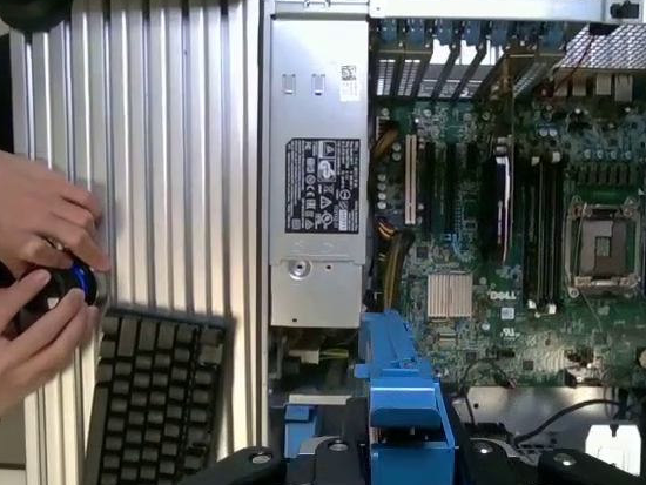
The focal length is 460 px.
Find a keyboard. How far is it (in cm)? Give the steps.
Position in the image: (157, 391)
Opposite edges: (90, 422), (215, 435)
Size in pixels = √((215 − 90)² + (435 − 422)²) = 126 px
Real size ≈ 12.3 cm
Depth = focal length × real size / size in pixels = 460 × 12.3 / 126 = 44.9 cm
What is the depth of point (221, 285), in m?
0.490
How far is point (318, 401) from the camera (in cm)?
33.1
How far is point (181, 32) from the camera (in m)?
0.475
